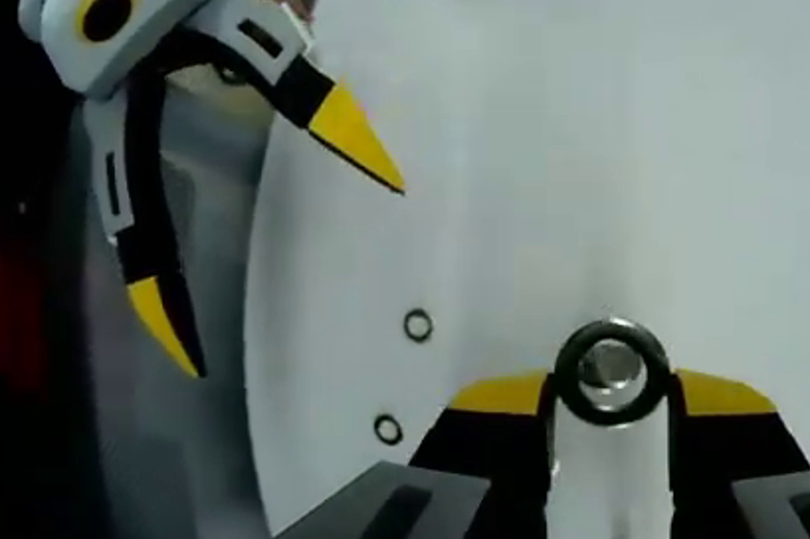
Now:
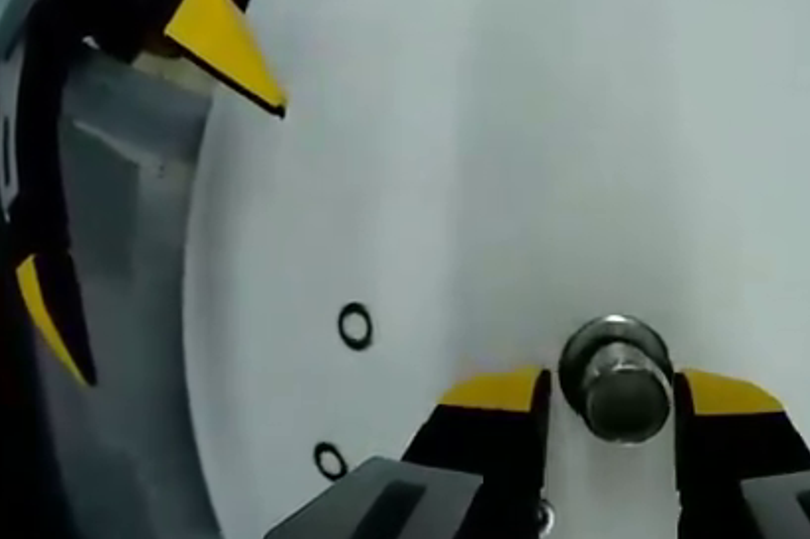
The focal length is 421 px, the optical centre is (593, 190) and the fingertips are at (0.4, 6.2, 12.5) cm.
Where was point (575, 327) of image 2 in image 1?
[577, 327]
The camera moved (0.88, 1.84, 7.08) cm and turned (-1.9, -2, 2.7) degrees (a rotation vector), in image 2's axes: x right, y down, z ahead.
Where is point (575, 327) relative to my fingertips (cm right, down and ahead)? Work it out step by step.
Match in image 1: (577, 327)
Lens distortion: small
Corrected for the turn = (577, 327) rotated by (1.9, 2, -2.7) degrees = (598, 312)
Disparity in x = 598 − 575 = 23 px
Pixels from centre = 598 − 593 = 5 px
Depth = (focal length × move right − pixels from centre × move ahead) ÷ disparity = (421 × 0.88 − 5 × 7.08) ÷ 23 = (370.48 − 35.4) ÷ 23 = 335.08 ÷ 23 = 14.6 cm
Right of the camera ≈ -0.7 cm
Down from the camera ≈ 4.9 cm
Offset = (right, down, depth) − fingertips = (-0.7, 4.9, 14.6) − (0.4, 6.2, 12.5) = (-1.1, -1.3, 2.1) cm
Between the fingers? no
